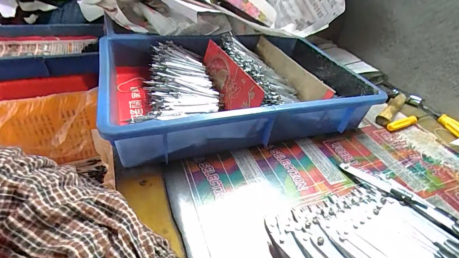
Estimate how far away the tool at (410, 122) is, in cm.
49.5
